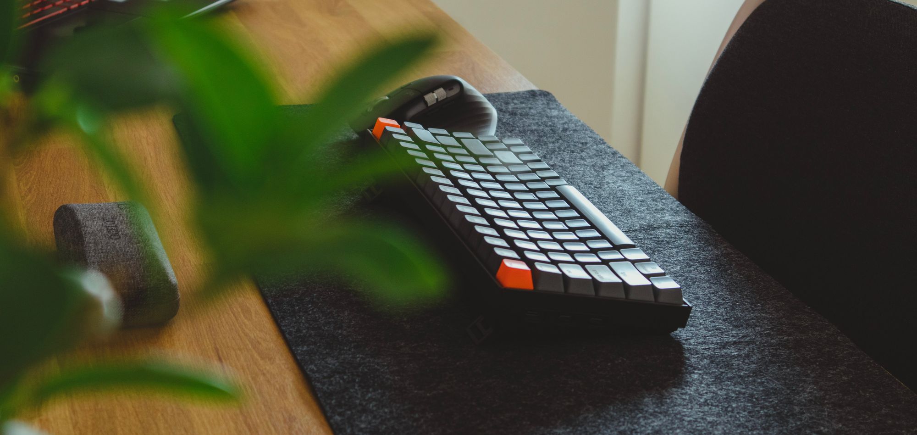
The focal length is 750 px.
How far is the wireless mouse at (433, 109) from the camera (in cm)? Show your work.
Opposite edges: (351, 122), (496, 126)
True size ≈ 14.8 cm
Apparent size = sqrt((496 - 351)^2 + (126 - 122)^2) = 145 px
Depth = focal length * true size / apparent size = 750 * 14.8 / 145 = 76.6 cm
